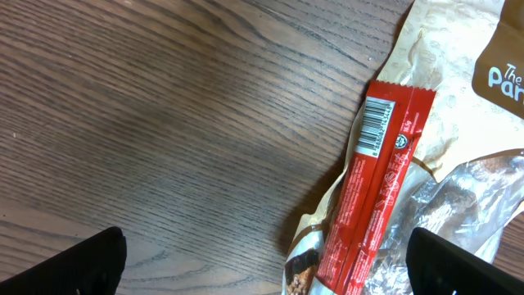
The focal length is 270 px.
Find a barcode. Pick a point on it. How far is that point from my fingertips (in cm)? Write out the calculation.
Where the fingertips would meet: at (260, 242), depth ≈ 9.5 cm
Barcode: at (379, 106), depth ≈ 14.9 cm
Ahead = object depth − fingertip depth = 14.9 − 9.5 = 5.4 cm
Right of the fingertips ≈ 6.6 cm
Down from the fingertips ≈ -5.7 cm
Distance = √(ahead² + right² + down²) = √(5.4² + 6.6² + (-5.7)²) = 10.3 cm
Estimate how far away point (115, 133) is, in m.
0.16
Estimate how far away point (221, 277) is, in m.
0.19
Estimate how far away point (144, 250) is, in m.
0.18
